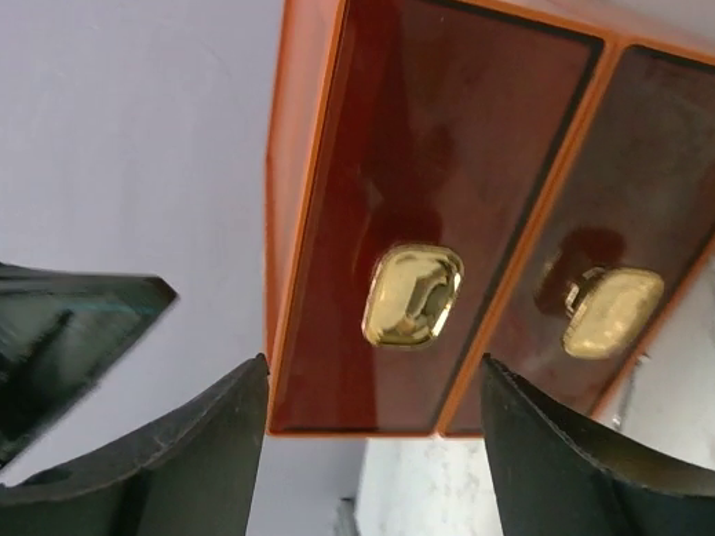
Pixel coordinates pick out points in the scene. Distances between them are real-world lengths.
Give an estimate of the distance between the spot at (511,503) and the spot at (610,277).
The spot at (511,503) and the spot at (610,277) are 9.4 centimeters apart.
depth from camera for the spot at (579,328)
The distance between the camera and the spot at (579,328) comes out to 17.9 centimeters.
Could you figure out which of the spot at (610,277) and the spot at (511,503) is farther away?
In this photo, of the spot at (610,277) and the spot at (511,503), the more distant one is the spot at (610,277).
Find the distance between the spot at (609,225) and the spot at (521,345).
As the crow flies, the spot at (609,225) to the spot at (521,345) is 5.5 centimeters.
